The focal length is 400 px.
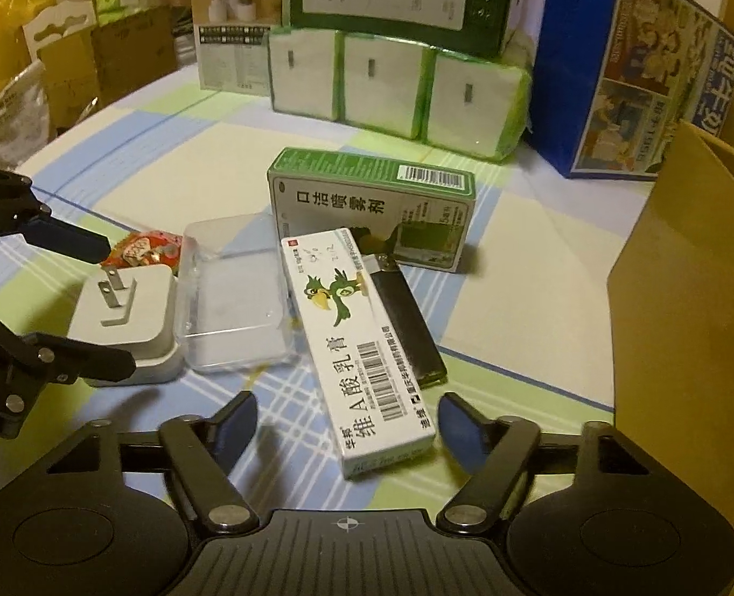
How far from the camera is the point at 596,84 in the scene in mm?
276

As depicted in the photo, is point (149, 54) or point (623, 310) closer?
point (623, 310)

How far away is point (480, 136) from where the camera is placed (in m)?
0.336

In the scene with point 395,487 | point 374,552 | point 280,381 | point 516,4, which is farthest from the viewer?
point 516,4

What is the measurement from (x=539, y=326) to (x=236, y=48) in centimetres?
43.6

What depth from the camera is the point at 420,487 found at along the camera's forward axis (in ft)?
0.522

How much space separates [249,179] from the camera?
308mm

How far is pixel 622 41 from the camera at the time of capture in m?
0.244

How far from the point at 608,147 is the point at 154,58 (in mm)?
1299

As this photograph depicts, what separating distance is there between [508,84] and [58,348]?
35.5 centimetres

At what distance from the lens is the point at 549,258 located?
26.6 cm

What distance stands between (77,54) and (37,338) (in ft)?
3.758

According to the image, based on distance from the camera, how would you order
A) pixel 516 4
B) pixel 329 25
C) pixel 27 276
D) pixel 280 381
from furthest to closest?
pixel 329 25 → pixel 516 4 → pixel 27 276 → pixel 280 381

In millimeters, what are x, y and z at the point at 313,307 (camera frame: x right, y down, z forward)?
(-25, 5, 186)

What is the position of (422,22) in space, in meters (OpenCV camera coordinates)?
(0.051, -0.236, 0.287)

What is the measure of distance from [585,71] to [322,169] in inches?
10.40

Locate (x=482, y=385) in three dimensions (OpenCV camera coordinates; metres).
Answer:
(0.059, 0.044, 0.195)

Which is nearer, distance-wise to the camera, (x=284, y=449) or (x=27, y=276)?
(x=284, y=449)

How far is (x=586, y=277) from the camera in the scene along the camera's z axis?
25.5 cm

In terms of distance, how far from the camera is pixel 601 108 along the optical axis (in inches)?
11.56

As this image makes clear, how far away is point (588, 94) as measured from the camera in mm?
288

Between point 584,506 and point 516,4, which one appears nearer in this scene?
point 584,506

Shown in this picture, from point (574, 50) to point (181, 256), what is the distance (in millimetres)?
368
